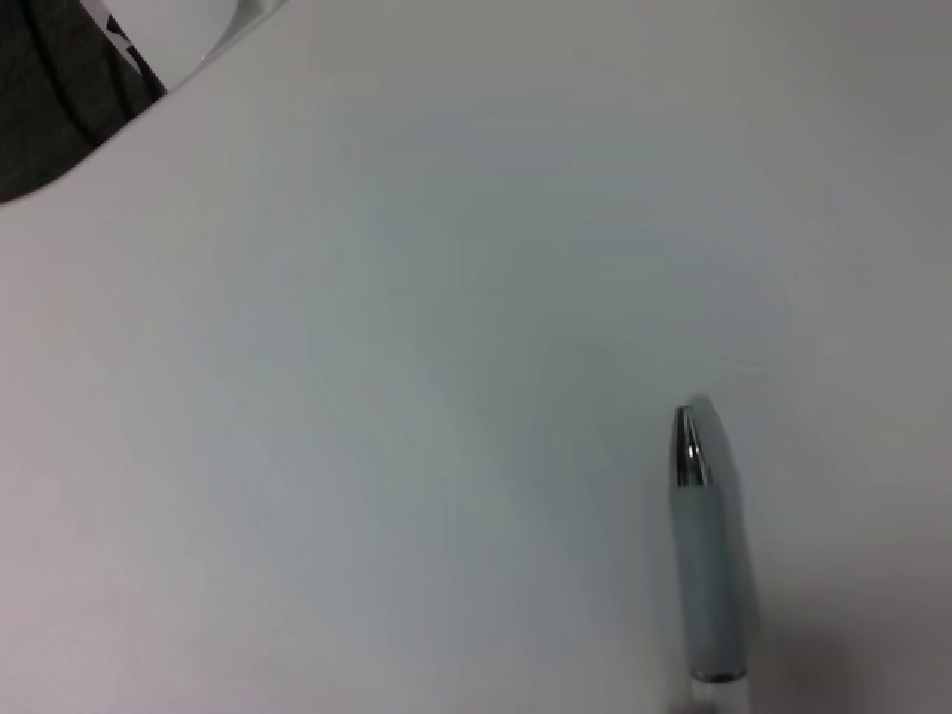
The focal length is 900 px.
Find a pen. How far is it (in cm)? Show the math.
Position in the image: (705, 571)
Opposite edges: (677, 564), (730, 558)
Size in the image = √((730 - 677)² + (564 - 558)²) = 53 px
Actual size ≈ 1.1 cm
Distance from the camera = focal length × actual size / size in the image = 900 × 1.1 / 53 = 18.7 cm
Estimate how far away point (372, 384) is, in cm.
19.8
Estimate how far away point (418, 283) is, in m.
0.197
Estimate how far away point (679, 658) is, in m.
0.194
